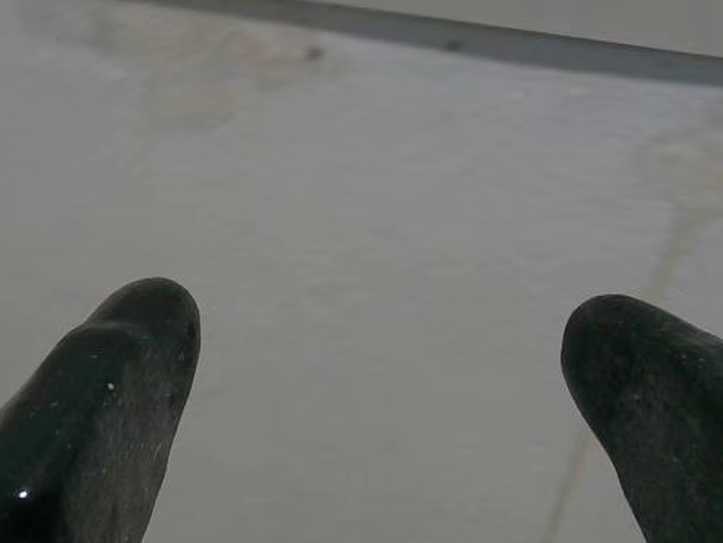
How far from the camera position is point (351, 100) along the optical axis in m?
0.230

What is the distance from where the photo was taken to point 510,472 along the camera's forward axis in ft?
1.156

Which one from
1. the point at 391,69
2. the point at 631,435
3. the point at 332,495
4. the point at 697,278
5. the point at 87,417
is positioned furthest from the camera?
the point at 332,495

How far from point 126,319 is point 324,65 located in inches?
6.56

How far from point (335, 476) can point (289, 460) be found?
0.099ft

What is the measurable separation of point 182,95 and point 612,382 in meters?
0.195

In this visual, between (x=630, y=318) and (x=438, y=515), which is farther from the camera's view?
(x=438, y=515)

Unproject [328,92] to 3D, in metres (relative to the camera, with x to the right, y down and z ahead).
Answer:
(-0.013, -0.069, 0.229)

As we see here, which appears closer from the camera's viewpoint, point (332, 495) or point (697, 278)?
point (697, 278)

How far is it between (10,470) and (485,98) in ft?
0.694

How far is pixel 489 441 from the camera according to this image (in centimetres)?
33.7

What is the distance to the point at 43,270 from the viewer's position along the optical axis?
271 mm

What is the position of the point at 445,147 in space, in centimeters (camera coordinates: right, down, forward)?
(3.4, -5.0, 24.2)

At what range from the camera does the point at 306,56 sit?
0.221m

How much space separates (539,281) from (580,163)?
0.060 m

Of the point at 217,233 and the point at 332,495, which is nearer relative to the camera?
the point at 217,233

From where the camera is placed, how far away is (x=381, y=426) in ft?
1.082

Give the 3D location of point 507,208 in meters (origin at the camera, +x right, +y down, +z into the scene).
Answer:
(0.063, -0.027, 0.258)

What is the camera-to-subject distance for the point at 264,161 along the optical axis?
244 millimetres

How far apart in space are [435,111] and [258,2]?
78 millimetres

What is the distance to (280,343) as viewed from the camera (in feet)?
0.972

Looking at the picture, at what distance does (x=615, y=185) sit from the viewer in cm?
25.2

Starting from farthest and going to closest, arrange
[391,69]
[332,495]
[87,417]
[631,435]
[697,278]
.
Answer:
1. [332,495]
2. [697,278]
3. [391,69]
4. [631,435]
5. [87,417]
